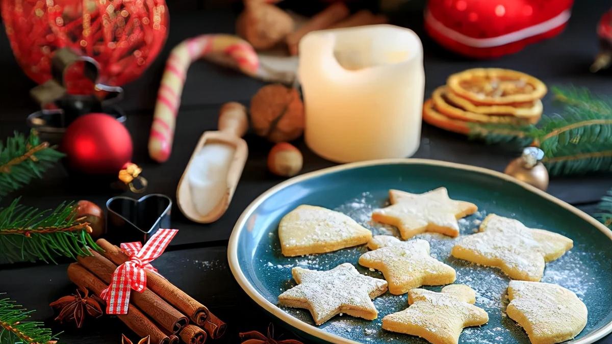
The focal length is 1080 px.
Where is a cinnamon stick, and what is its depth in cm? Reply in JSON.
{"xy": [170, 294], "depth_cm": 49.2}
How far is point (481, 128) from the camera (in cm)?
64.1
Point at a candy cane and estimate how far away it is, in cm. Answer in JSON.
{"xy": [178, 76], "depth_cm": 68.5}
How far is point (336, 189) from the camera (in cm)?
58.7
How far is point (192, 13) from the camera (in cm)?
82.7
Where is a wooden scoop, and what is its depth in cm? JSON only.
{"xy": [235, 167], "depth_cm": 59.0}
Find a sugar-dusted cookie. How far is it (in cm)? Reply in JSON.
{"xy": [511, 248], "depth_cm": 52.9}
